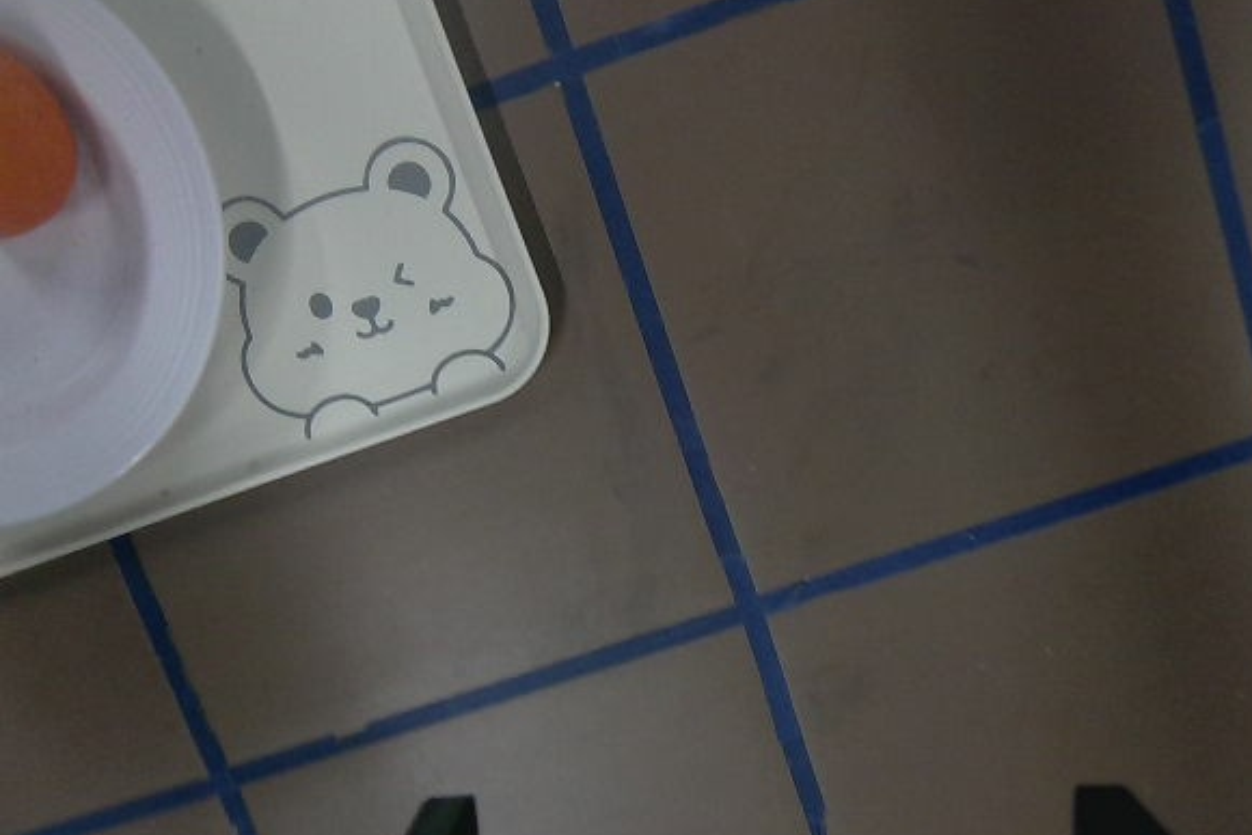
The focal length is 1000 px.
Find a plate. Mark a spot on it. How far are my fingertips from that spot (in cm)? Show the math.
Where the fingertips would meet: at (769, 814), depth ≈ 16.0 cm
Plate: at (113, 292), depth ≈ 40.5 cm
Ahead = object depth - fingertip depth = 40.5 - 16.0 = 24.5 cm
Right of the fingertips ≈ -24.7 cm
Down from the fingertips ≈ -12.3 cm
Total distance = √(ahead² + right² + down²) = √(24.5² + (-24.7)² + (-12.3)²) = 36.9 cm
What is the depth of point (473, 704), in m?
0.43
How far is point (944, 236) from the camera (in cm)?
40.7
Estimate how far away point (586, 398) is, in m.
0.42
